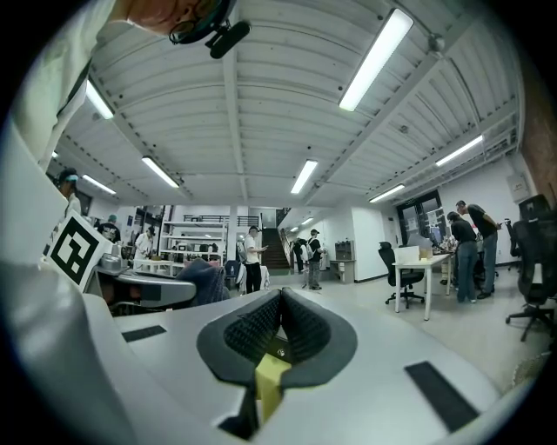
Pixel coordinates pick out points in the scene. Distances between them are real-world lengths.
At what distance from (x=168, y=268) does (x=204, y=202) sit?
8.003 feet

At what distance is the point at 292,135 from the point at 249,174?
4.705 ft

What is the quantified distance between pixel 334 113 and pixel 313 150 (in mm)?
871

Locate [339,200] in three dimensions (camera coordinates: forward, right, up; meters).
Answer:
(4.612, 2.136, 0.934)

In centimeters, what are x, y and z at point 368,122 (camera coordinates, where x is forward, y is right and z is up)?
(160.8, 142.1, 169.2)

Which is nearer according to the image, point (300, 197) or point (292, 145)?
point (292, 145)

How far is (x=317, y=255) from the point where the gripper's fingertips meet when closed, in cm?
363.8

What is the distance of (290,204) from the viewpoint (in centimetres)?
463.2

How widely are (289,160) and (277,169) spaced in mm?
409

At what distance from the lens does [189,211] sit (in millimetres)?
5075

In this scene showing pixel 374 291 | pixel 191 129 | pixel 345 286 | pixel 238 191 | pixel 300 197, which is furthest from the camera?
pixel 300 197

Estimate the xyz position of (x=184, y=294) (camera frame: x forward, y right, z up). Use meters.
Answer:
(0.132, -0.124, -0.087)

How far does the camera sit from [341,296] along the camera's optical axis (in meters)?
2.568

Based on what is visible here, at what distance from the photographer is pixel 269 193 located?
420.5 cm

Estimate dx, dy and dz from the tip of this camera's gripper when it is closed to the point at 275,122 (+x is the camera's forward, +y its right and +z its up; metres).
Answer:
(1.663, -0.099, 1.673)

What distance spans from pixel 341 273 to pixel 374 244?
5.032 feet

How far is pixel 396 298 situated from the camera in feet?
4.764

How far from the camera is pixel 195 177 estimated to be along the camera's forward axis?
3029mm

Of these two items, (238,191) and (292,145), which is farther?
(238,191)

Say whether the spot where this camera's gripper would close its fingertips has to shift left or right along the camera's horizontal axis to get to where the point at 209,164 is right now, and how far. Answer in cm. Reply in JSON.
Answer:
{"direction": "left", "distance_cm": 165.4}

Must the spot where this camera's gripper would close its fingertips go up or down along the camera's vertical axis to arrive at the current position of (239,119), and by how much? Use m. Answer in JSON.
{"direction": "up", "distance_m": 1.686}

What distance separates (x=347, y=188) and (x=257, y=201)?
300.3 centimetres

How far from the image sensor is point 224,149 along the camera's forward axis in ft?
7.412

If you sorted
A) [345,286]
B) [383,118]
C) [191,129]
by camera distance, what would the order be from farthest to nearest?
1. [345,286]
2. [191,129]
3. [383,118]

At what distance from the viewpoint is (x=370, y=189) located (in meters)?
3.824

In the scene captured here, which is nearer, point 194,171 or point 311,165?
point 311,165

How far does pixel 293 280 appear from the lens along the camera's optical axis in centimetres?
432.7
